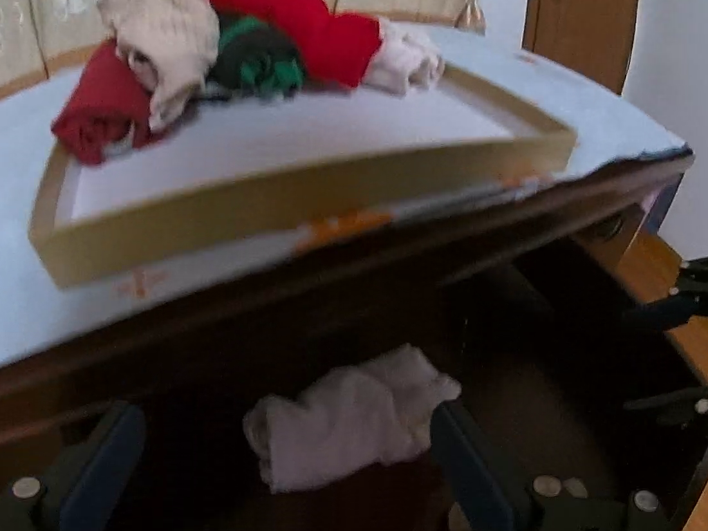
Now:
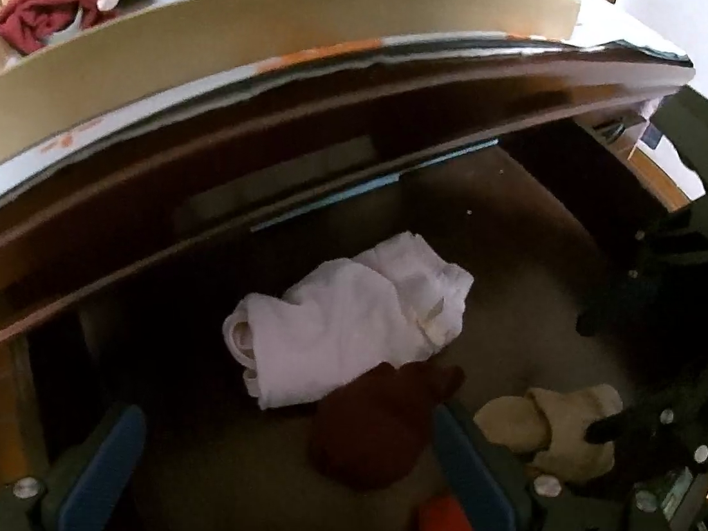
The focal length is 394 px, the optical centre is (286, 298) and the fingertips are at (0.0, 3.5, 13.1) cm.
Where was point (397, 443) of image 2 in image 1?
[385, 526]
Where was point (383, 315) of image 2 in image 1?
[380, 419]
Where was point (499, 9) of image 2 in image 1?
[499, 158]
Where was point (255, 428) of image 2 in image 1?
[266, 508]
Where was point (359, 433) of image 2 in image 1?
[353, 517]
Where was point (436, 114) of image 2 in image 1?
[437, 260]
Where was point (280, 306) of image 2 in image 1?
[293, 407]
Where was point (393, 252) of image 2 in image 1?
[393, 363]
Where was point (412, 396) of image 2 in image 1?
[400, 488]
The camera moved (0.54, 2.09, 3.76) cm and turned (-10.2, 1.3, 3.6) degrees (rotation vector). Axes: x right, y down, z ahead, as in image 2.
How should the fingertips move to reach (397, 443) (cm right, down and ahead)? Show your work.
Same point in image 1: (385, 526)
Lens distortion: too large to triangulate
Depth by eye ≈ 18.1 cm
Right of the camera ≈ 5.5 cm
Down from the camera ≈ 7.2 cm
From the fingertips = (right, down, depth) - fingertips = (5.5, 7.2, 18.1) - (0.0, 3.5, 13.1) = (5.5, 3.7, 5.0) cm
If I closed now, would that point be between the fingertips? no
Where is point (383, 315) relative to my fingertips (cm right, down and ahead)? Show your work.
Same point in image 1: (380, 419)
Lens distortion: too large to triangulate
Depth by eye ≈ 20.2 cm
Right of the camera = (x - centre x) * depth / focal length = (383 - 286) * 20.2 / 394 = 5.0 cm
Down from the camera = (y - centre y) * depth / focal length = (315 - 298) * 20.2 / 394 = 0.9 cm
From the fingertips = (right, down, depth) - fingertips = (5.0, 0.9, 20.2) - (0.0, 3.5, 13.1) = (5.0, -2.6, 7.1) cm
If I closed now, would that point be between the fingertips? no
